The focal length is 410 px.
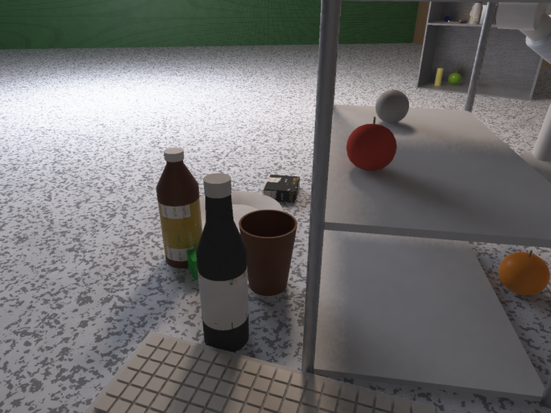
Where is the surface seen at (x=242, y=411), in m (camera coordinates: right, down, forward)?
(-0.036, 0.218, 0.435)

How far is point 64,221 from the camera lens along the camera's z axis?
2.703ft

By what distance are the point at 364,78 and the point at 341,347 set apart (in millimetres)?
2104

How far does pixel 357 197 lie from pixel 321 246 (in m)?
0.078

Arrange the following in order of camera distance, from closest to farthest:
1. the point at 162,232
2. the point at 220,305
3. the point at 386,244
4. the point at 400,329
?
1. the point at 220,305
2. the point at 400,329
3. the point at 162,232
4. the point at 386,244

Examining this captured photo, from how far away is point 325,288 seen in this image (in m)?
0.628

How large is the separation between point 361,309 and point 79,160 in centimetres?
91.0

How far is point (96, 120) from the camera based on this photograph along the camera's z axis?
4.942ft

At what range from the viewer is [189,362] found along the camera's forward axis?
0.488 metres

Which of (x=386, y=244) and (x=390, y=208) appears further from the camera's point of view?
(x=386, y=244)

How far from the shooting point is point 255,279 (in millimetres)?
613

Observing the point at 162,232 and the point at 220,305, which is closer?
the point at 220,305

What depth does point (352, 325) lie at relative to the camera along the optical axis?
0.558 metres

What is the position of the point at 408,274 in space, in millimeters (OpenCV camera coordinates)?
(217, 110, 663)

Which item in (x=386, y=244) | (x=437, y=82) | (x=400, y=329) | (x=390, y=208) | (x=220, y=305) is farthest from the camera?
(x=437, y=82)

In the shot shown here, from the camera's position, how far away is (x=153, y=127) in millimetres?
1426

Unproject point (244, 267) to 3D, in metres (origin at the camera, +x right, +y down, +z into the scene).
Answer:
(-0.036, 0.073, 0.485)

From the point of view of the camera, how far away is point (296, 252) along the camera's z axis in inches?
28.79

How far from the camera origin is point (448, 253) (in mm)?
718

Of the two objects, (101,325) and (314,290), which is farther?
(101,325)

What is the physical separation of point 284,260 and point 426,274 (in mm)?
245

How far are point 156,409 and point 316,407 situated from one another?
170 mm

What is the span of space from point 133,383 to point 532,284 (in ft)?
1.842
